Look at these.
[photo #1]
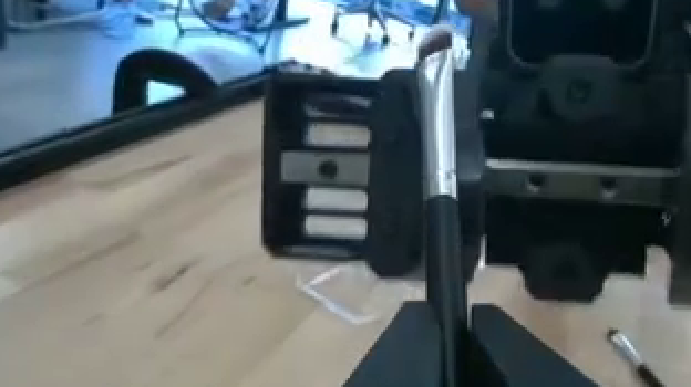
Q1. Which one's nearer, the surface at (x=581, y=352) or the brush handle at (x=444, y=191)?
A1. the brush handle at (x=444, y=191)

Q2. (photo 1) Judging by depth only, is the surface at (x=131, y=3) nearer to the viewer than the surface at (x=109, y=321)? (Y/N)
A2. N

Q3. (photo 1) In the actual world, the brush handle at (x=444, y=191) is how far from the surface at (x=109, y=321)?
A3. around 30.8 centimeters

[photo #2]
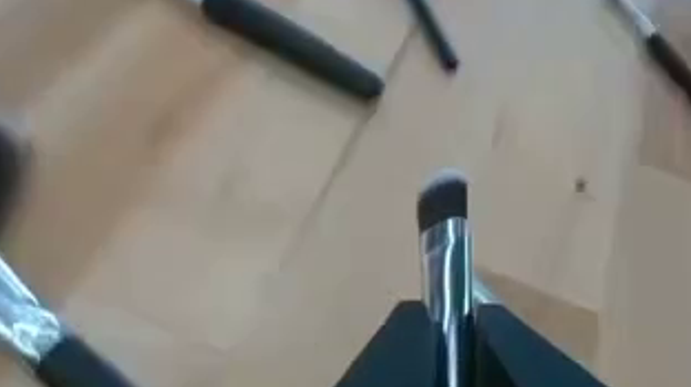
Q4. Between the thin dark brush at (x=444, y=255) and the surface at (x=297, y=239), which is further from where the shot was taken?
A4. the surface at (x=297, y=239)

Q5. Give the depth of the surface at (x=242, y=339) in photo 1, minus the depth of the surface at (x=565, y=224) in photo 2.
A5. 15.3 centimeters

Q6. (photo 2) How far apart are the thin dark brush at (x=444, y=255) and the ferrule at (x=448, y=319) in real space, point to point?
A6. around 1.2 centimeters

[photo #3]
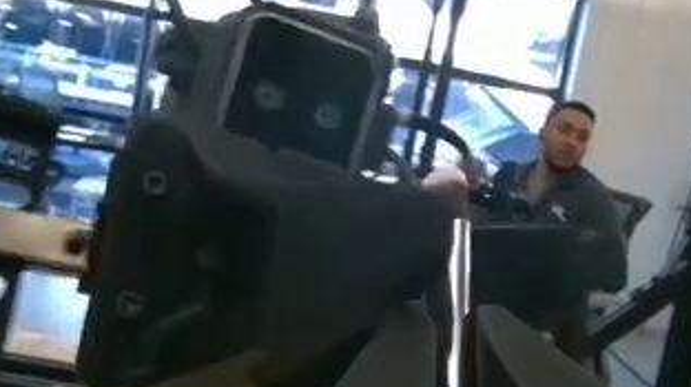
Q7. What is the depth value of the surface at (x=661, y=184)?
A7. around 379.8 centimeters

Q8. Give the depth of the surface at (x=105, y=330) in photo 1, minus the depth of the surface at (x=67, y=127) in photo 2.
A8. 15.2 centimeters

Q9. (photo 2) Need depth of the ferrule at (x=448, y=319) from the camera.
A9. around 9.8 centimeters

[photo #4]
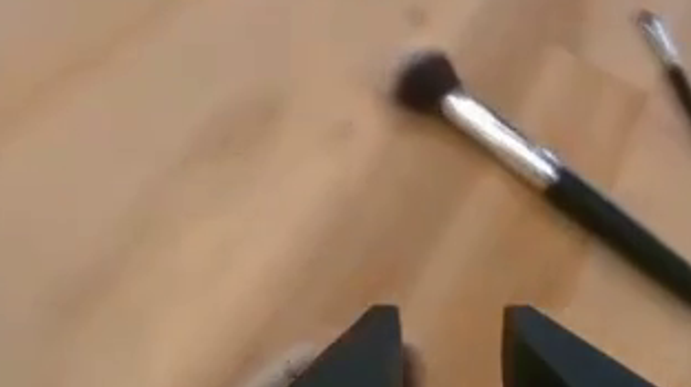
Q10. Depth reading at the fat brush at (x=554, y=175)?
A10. around 25.6 centimeters

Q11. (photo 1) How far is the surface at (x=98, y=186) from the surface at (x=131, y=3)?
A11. around 433.5 centimeters

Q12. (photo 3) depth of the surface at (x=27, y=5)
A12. around 419.6 centimeters

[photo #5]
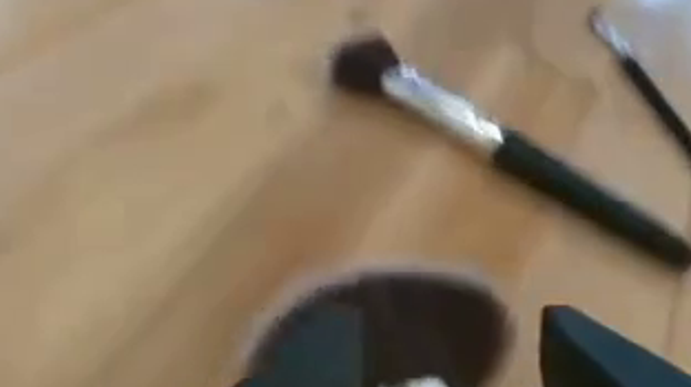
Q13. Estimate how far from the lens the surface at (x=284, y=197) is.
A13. around 22.1 centimeters

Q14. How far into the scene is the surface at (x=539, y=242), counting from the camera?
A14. around 22.3 centimeters

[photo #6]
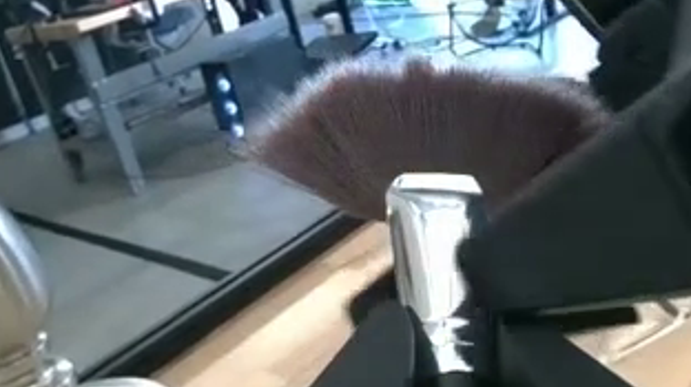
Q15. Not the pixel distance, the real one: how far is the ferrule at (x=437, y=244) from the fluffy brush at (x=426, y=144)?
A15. around 3.5 centimeters

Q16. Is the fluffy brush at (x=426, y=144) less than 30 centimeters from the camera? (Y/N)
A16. Y

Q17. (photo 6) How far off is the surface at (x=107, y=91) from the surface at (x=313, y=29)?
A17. around 169.9 centimeters

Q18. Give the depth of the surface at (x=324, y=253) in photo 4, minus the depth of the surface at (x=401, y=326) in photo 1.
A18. 13.3 centimeters

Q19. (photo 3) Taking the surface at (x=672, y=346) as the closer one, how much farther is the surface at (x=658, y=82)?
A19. around 312.4 centimeters

